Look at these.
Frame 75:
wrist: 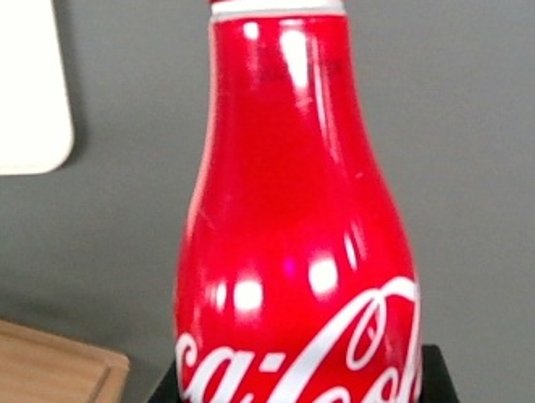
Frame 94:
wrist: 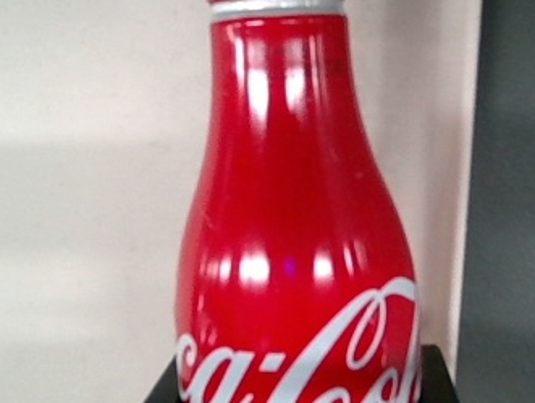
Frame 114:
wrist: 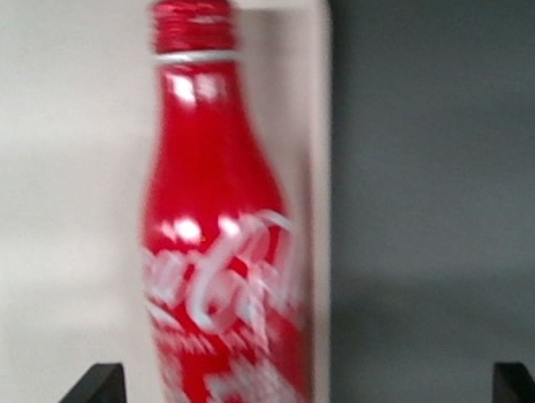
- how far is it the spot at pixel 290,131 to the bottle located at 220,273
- 7.0 centimeters
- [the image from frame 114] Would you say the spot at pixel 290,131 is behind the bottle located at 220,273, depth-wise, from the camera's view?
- yep
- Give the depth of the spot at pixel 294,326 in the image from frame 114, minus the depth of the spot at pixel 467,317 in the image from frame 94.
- 4.0 centimeters
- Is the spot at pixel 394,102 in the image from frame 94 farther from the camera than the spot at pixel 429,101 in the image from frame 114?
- nope
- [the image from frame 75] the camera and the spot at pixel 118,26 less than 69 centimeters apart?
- yep
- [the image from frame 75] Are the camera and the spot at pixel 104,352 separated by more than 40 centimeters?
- yep
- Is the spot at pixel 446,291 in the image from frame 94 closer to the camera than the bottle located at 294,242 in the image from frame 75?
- nope
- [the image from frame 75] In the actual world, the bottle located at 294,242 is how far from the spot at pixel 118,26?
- 41.2 centimeters
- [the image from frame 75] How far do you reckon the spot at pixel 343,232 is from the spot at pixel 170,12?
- 40.0 centimeters
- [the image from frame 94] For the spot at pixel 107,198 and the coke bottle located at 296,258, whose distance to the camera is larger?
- the spot at pixel 107,198
